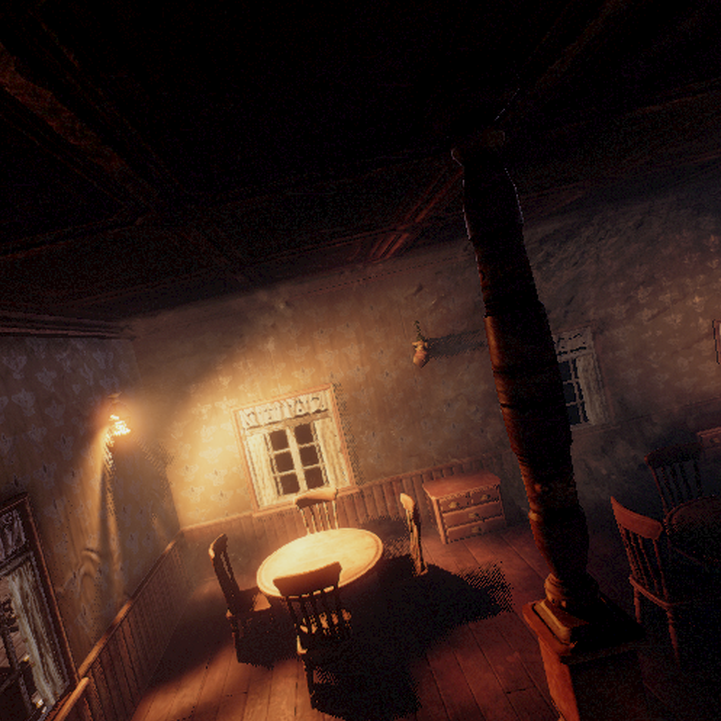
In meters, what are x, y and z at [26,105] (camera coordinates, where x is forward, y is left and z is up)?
(1.31, 0.98, 0.75)

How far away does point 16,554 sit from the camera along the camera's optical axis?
131 inches

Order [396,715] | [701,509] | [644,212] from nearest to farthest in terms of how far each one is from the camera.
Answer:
[396,715] → [701,509] → [644,212]

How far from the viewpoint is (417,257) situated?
682cm

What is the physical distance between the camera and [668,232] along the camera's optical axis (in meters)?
7.28

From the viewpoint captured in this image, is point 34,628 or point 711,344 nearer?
point 34,628

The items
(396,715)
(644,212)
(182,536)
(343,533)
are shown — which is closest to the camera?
(396,715)

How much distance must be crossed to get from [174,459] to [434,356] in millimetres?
4133

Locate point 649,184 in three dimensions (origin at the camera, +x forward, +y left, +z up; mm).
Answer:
(5575, -3270, 1999)

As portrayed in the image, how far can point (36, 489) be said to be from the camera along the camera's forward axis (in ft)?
12.2

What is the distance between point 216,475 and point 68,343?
2.88 m

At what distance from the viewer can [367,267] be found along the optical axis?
6.66m

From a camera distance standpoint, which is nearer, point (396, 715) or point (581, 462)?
point (396, 715)

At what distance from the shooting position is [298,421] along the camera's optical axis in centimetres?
676

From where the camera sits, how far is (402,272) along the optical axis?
268 inches

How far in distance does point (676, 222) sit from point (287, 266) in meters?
6.03

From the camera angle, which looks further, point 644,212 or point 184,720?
point 644,212

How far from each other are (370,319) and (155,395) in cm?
334

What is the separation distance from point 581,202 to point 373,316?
9.62 feet

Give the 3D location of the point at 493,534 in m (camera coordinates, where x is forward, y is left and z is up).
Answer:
(6.39, -1.79, -2.36)

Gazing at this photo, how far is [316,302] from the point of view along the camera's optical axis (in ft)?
22.3

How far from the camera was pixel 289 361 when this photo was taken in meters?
6.77

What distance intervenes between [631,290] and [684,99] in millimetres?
4939
